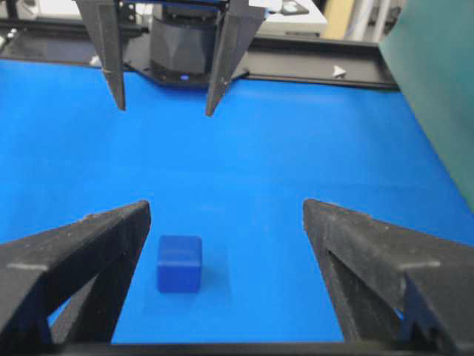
Query: what is distance of the blue block at x=180, y=254 to the camera
Answer in cm. Tell me briefly.
Result: In camera coordinates, the blue block at x=180, y=254 has a depth of 42.2 cm.
Query: What does the blue block at x=180, y=254 measure across, in cm? Tell me briefly.
Result: The estimated width of the blue block at x=180, y=254 is 3.7 cm.
